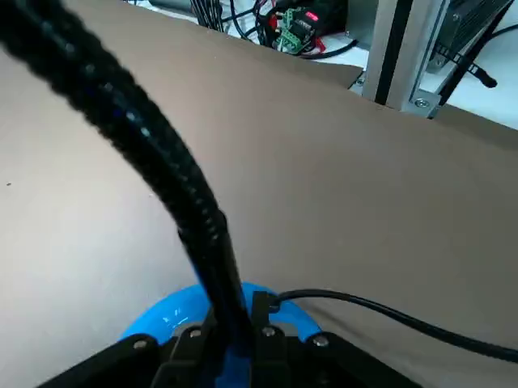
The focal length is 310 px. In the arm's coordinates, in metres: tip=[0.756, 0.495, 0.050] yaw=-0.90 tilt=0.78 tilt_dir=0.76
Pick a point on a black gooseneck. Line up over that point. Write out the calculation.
Black gooseneck: at (174, 174)
Spot straight below the gripper: (242, 305)
Gap right in the image ≈ 0.005 m (measured parallel to the ground, though from here the point appears left of the landing spot)
Gap up in the image ≈ -0.014 m (measured parallel to the ground, though from here the point appears above the landing spot)
Image right, in the arm's axes = (cos(yaw), sin(yaw)) = (cos(-0.90), sin(-0.90)) = (0.622, -0.783)
Image up, in the arm's axes = (-sin(yaw), cos(yaw)) = (0.783, 0.622)
Move = gap right · image right + gap up · image up = 0.005 · (0.622, -0.783) + (-0.014) · (0.783, 0.622) = (-0.008, -0.013) m
New position = tip + move = (0.756, 0.495) + (-0.008, -0.013) = (0.748, 0.482) m
Distance to move = √((-0.008)² + (-0.013)²) = 0.015 m
Lined up before the move (within 0.02 m)? 0.015 < 0.02, so yes
